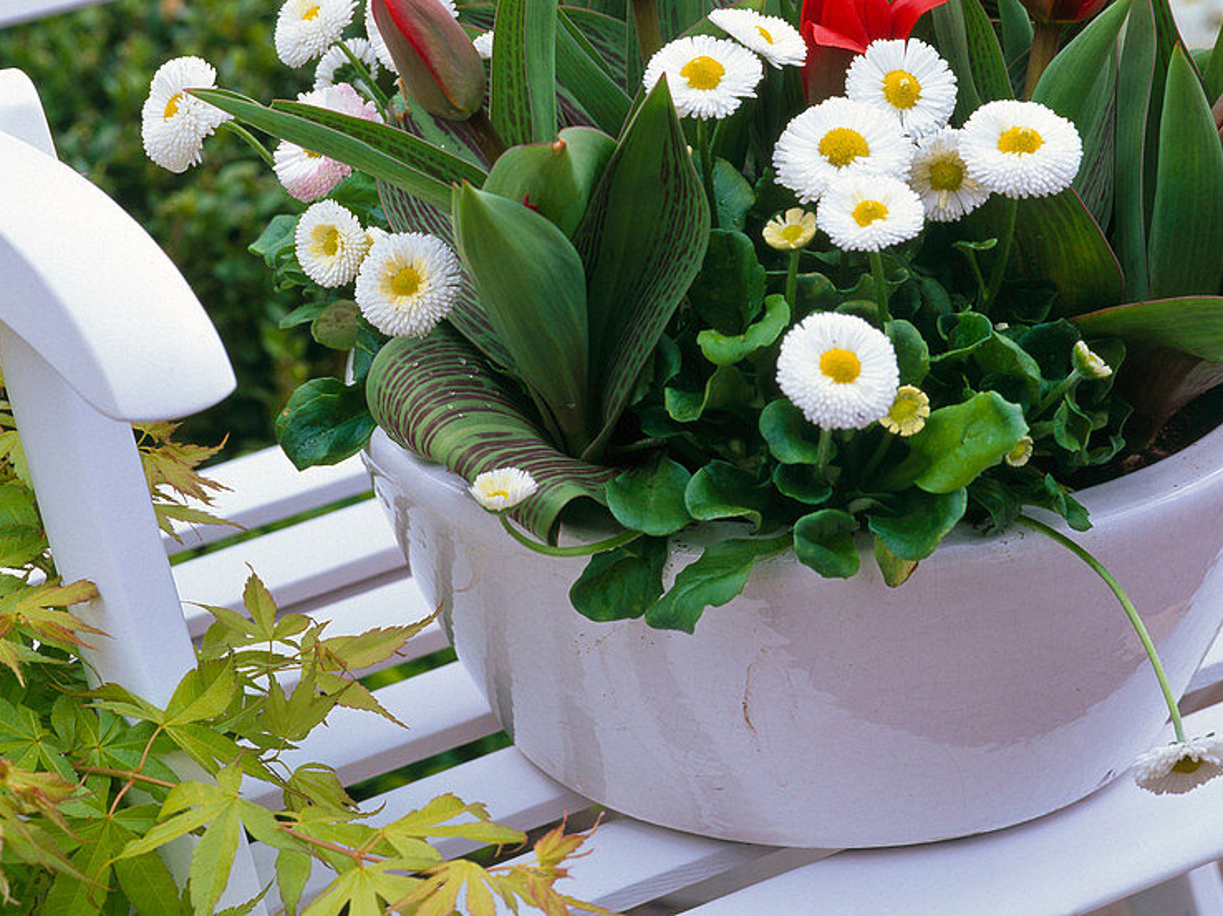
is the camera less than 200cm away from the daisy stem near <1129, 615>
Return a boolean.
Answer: true
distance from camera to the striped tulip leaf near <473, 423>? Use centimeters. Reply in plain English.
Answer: The striped tulip leaf near <473, 423> is at a depth of 98.3cm.
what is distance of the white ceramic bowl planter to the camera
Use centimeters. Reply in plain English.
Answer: The white ceramic bowl planter lies at roughly 97.3cm from the camera.
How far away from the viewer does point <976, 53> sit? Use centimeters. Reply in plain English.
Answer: Point <976, 53> is at a depth of 101.6cm.
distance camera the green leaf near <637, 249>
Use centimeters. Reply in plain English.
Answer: From where the picture was taken, the green leaf near <637, 249> is about 97.7cm away.
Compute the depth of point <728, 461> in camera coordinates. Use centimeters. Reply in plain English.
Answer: Point <728, 461> lies at roughly 97.2cm from the camera.
